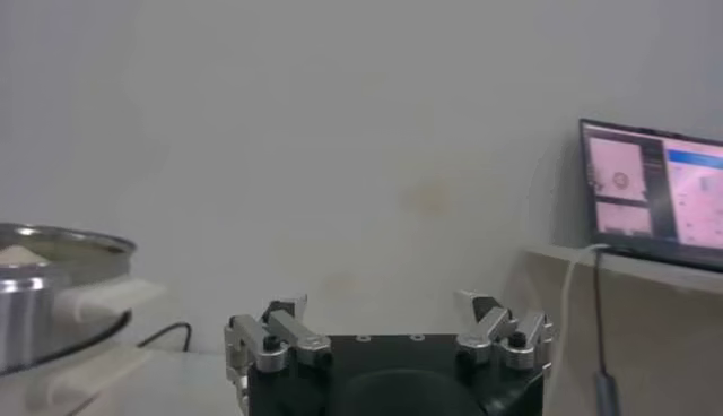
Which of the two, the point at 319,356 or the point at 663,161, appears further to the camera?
the point at 663,161

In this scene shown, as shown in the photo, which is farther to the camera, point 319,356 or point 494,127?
point 494,127

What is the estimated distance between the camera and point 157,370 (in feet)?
1.901

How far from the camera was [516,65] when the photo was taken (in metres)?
0.765

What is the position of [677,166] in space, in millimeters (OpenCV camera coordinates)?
(633, -93, 754)

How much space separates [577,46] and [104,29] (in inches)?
35.89

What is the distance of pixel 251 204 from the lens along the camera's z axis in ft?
2.246

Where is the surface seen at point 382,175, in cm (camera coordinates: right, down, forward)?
(3.2, -7.1, 72.5)

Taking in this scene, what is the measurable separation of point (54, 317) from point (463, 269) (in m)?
0.640

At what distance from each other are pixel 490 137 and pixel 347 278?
0.403 metres

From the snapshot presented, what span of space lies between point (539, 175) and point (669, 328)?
39.2 centimetres

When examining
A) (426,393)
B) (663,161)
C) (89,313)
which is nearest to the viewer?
(426,393)

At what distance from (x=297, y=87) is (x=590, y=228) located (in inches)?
23.81

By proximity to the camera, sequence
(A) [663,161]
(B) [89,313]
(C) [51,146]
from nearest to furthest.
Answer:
1. (B) [89,313]
2. (C) [51,146]
3. (A) [663,161]

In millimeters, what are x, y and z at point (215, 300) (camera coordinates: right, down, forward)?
(-275, 160, 681)

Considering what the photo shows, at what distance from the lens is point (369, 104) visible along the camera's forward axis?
2.364 feet

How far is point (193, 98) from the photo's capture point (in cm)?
66.5

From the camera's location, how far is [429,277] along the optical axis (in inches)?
29.17

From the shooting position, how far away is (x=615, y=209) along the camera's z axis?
0.703 metres

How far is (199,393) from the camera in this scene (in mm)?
526

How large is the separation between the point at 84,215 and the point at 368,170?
1.658 ft

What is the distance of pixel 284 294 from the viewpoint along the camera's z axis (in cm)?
69.9

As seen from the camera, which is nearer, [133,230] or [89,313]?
[89,313]
